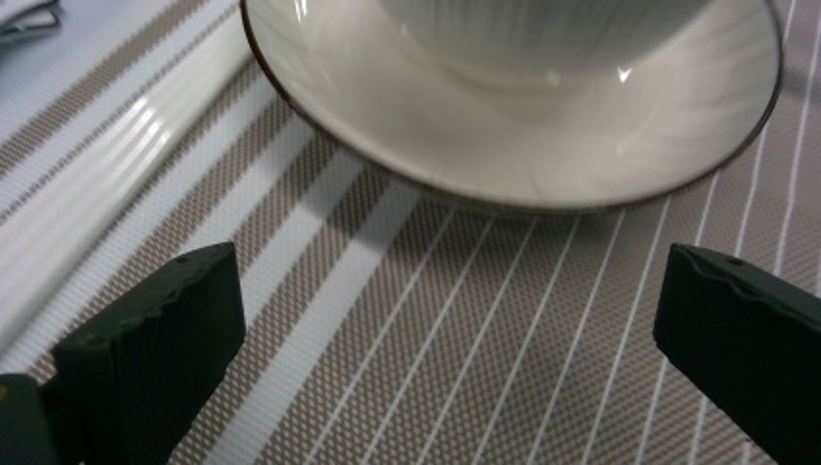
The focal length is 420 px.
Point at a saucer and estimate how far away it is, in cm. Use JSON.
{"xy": [591, 144], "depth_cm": 14.5}
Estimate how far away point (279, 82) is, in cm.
11.8
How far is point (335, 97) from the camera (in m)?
0.148
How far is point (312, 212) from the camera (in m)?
0.139
